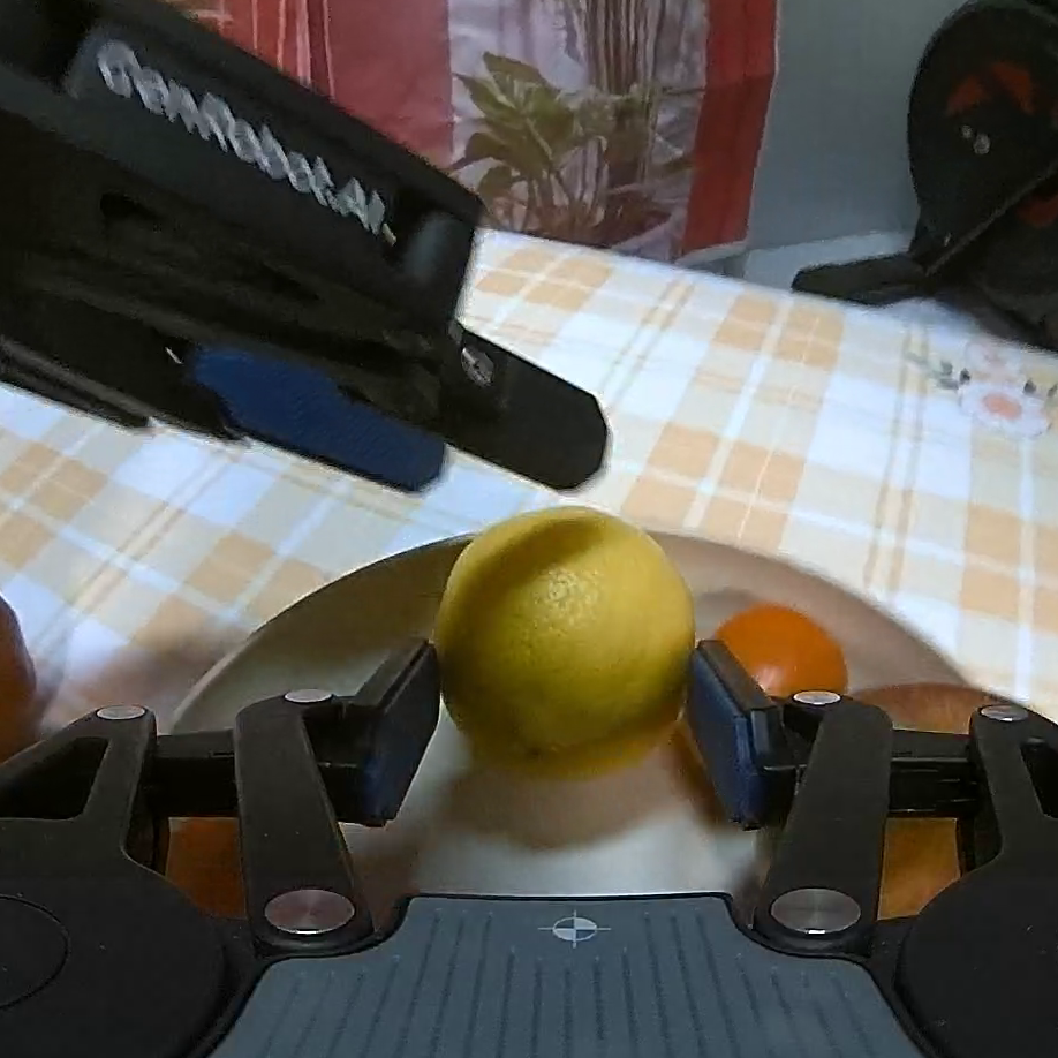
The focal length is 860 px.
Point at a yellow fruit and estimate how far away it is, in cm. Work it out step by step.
Position in the image: (561, 637)
Edges: (536, 772), (589, 509)
Size in pixels = sqrt((589 - 536)**2 + (772 - 509)**2) = 268 px
True size ~ 4.3 cm
Distance from the camera = focal length * true size / size in pixels = 860 * 4.3 / 268 = 13.8 cm
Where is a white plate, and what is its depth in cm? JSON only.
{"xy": [473, 830], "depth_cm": 17.2}
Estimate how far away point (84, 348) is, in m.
0.136
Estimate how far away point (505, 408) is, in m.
0.131
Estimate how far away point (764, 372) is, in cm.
31.1
